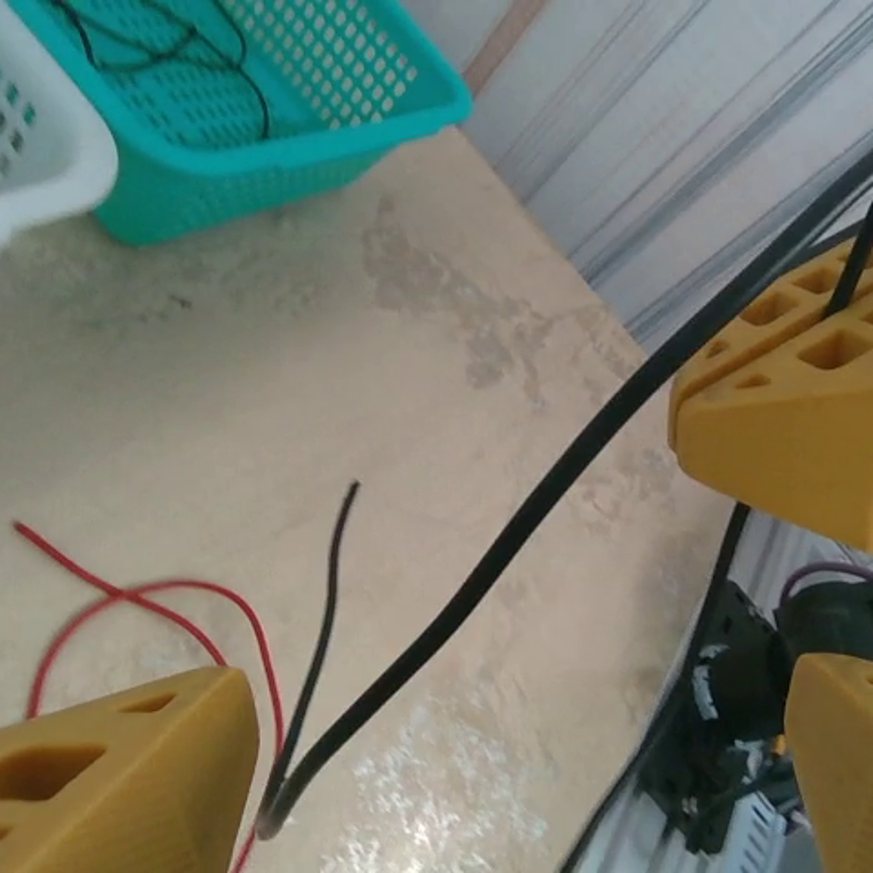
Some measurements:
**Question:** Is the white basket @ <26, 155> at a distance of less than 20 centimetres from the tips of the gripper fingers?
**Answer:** nope

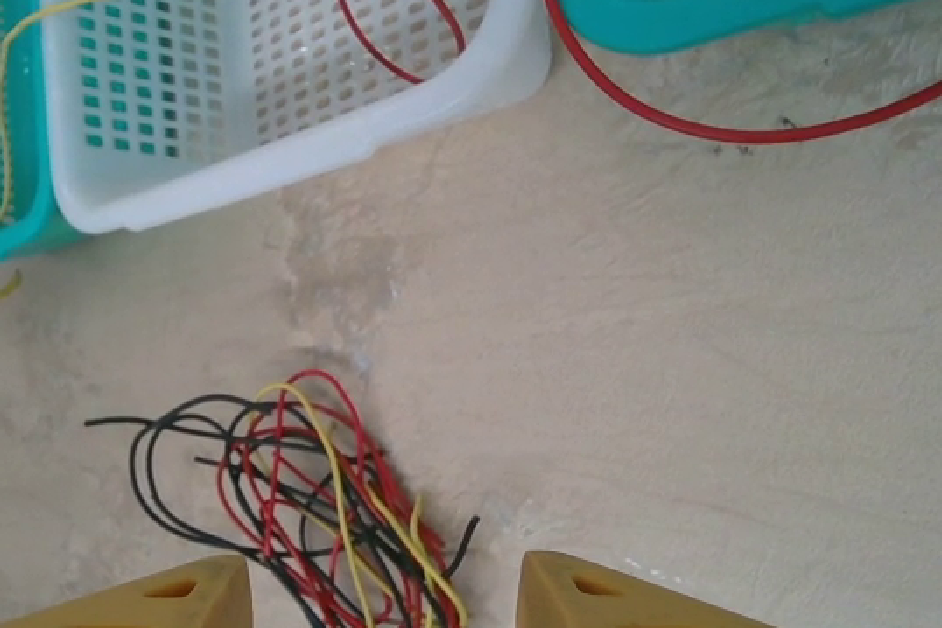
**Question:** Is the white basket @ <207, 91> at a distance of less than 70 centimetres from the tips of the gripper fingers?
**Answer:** yep

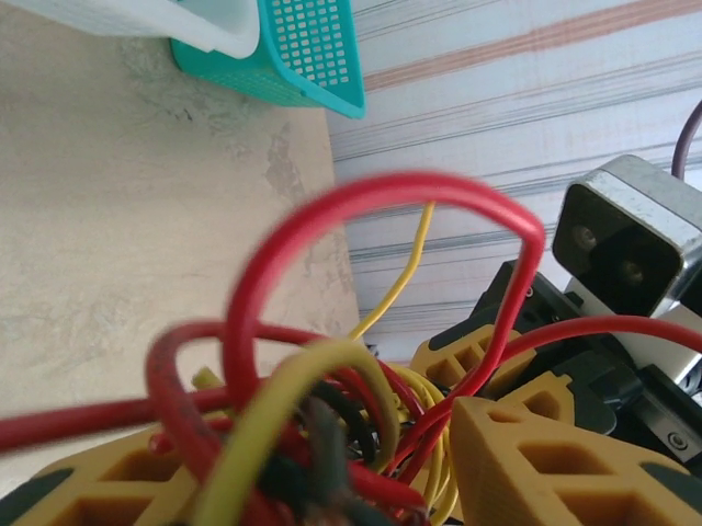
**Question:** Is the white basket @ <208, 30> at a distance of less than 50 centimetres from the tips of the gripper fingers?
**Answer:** yep

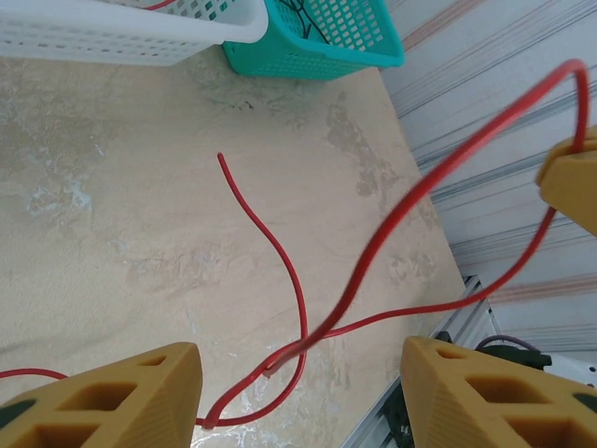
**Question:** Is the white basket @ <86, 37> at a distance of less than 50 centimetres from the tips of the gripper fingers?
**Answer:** yep

